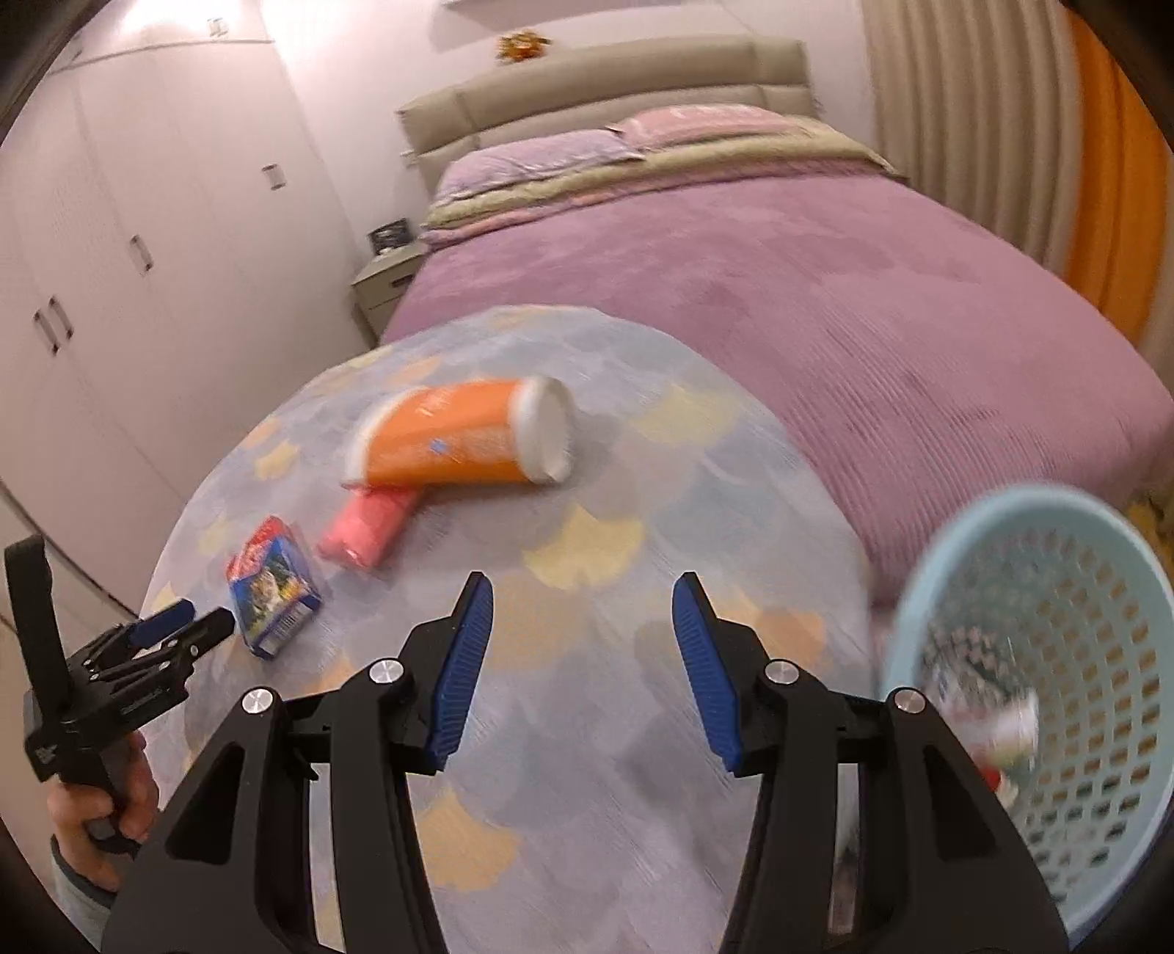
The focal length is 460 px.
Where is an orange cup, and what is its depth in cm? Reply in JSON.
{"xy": [478, 432], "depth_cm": 20.1}
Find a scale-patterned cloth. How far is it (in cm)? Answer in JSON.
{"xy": [585, 820], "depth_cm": 12.8}
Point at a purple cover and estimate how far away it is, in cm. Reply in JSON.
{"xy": [927, 365], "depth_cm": 47.6}
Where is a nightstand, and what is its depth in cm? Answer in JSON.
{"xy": [385, 279], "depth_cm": 178.7}
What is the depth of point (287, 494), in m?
0.29
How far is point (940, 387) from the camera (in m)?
0.45
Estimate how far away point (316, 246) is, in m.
1.58
